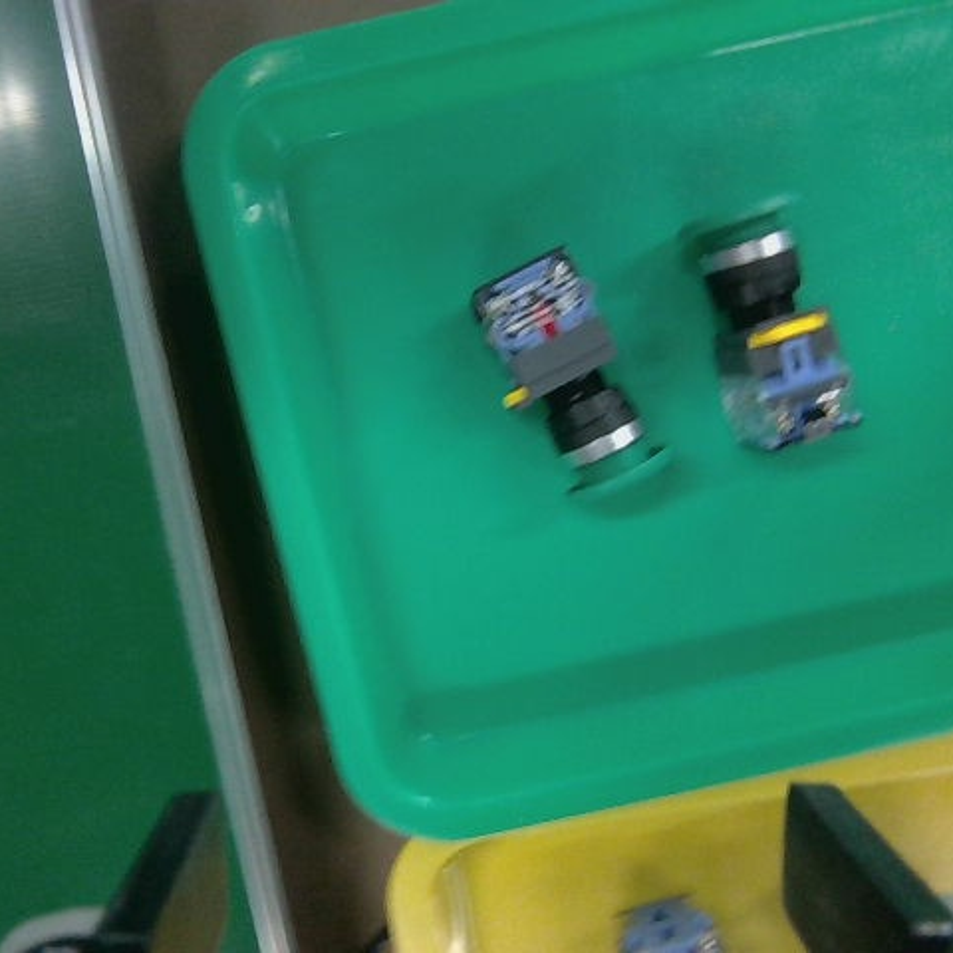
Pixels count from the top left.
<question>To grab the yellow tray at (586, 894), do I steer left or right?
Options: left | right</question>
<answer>right</answer>
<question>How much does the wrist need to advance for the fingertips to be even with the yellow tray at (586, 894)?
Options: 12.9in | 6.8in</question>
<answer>6.8in</answer>
